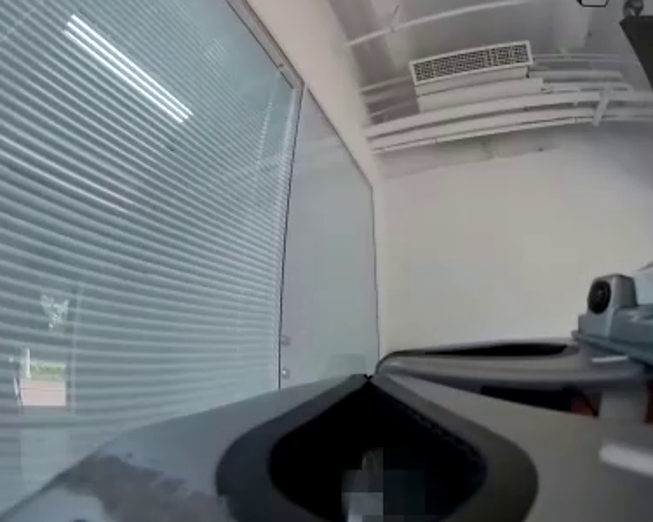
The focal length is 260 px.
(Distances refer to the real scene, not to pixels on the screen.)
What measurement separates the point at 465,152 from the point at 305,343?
2261 mm

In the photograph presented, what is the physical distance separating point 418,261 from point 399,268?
0.17 metres

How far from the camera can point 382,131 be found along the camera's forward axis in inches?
78.26

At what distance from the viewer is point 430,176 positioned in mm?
2243

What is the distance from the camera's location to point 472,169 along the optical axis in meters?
2.10

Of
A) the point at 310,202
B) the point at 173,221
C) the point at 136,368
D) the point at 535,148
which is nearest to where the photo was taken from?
the point at 136,368

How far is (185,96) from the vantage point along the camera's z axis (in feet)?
2.02

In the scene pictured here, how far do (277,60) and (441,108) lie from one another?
4.653ft

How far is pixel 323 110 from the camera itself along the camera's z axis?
1.39 m

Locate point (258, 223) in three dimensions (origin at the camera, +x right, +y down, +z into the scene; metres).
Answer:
(-0.235, -0.127, 0.894)

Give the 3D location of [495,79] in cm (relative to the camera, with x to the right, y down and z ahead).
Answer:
(129.9, -142.2, 150.9)

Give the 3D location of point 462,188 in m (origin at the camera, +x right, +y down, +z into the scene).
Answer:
(1.212, -0.640, 2.094)

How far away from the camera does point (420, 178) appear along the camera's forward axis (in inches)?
89.69

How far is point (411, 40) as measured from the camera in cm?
172.1

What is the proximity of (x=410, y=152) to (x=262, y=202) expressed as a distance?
2025mm

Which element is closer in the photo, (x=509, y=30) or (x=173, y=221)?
(x=173, y=221)

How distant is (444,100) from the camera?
1733 millimetres

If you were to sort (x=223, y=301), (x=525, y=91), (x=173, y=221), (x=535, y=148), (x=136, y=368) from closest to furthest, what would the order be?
(x=136, y=368) < (x=173, y=221) < (x=223, y=301) < (x=525, y=91) < (x=535, y=148)

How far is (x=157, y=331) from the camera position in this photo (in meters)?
0.54

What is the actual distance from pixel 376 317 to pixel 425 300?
421 millimetres

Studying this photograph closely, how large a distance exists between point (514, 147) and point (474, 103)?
0.72 m

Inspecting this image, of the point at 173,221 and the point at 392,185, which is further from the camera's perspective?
the point at 392,185

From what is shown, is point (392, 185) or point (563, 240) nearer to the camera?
point (563, 240)
